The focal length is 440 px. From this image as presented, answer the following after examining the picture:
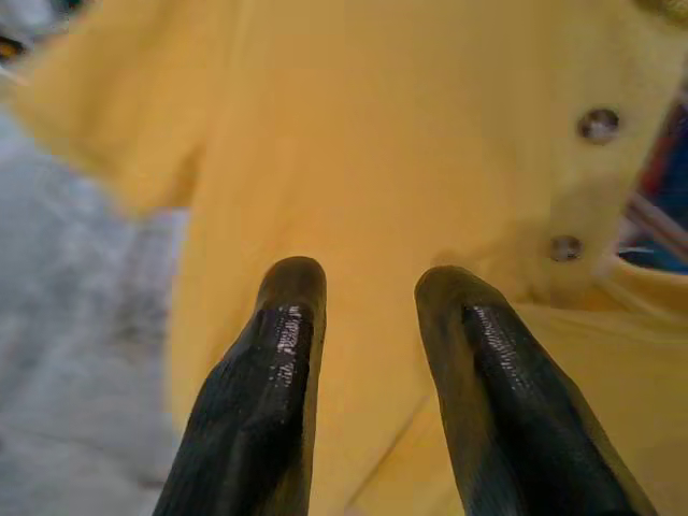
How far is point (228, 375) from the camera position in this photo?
0.07 m

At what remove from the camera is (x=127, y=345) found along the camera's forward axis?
2.927 feet

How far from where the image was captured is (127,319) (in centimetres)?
92.7

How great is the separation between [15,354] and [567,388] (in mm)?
1078

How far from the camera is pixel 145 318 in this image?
0.93 metres

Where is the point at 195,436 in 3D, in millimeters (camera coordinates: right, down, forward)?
(-22, 25, 61)

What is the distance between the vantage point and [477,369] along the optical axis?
0.07m

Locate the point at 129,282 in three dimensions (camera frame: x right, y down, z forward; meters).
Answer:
(-0.501, 0.056, 0.992)

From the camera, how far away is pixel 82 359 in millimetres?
868

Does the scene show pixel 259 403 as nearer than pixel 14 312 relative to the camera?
Yes

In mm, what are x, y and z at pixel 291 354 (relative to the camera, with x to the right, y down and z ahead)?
(-8, 14, 64)

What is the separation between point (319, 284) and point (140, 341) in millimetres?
928

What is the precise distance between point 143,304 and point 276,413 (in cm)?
100.3

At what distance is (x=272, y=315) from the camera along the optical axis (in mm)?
71

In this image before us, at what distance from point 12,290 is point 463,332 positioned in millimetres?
1162

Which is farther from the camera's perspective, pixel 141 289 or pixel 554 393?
pixel 141 289

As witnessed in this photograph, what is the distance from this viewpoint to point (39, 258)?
1.02 metres

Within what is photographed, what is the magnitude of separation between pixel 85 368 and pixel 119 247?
31.5 centimetres

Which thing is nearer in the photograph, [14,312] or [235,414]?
[235,414]

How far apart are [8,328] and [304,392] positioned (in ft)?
3.58

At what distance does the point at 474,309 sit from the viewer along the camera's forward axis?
0.242 feet
